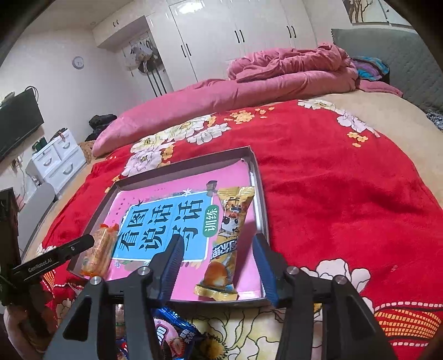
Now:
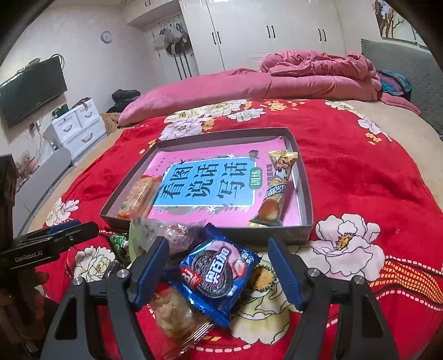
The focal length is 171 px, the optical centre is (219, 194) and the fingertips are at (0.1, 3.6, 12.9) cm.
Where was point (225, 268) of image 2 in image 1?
[163, 346]
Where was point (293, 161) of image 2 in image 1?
[248, 201]
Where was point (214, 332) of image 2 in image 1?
out of view
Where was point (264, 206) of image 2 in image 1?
[209, 269]
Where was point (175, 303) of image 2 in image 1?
out of view
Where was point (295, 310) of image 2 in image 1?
out of view
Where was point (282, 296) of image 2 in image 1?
out of view
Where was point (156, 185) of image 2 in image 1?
[113, 235]
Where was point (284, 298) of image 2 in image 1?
out of view
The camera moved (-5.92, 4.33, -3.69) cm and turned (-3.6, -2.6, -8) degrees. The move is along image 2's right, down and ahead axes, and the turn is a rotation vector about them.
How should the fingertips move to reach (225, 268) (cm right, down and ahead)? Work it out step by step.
Same point in image 1: (163, 346)
Lens distortion: too large to triangulate
Depth ~ 13.1 cm
Right of the camera ~ 0.5 cm
Down from the camera ~ 6.1 cm
Offset = (right, down, depth) - fingertips = (0.5, 6.1, 13.1) - (0.1, 3.6, 12.9) = (0.4, 2.5, 0.2) cm
Between the fingers? no
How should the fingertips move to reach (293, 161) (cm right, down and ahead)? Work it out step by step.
Same point in image 1: (248, 201)
Lens distortion: too large to triangulate
Depth ~ 20.4 cm
Right of the camera ~ 9.6 cm
Down from the camera ~ -4.2 cm
Offset = (right, down, depth) - fingertips = (9.6, -4.2, 20.4) - (0.1, 3.6, 12.9) = (9.5, -7.8, 7.5) cm
Between the fingers? no
